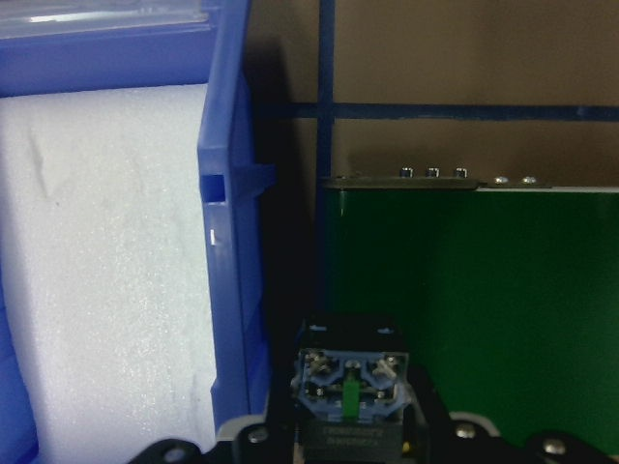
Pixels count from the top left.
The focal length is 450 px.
The camera's distance to point column 605, row 362 comes out to 24 centimetres.
In camera coordinates, point column 232, row 355 has a depth of 18 centimetres.
Relative to point column 401, row 406, point column 527, row 319 is further back by 10 centimetres.
The distance separating point column 527, row 319 and point column 605, row 362 is roughly 5 centimetres.
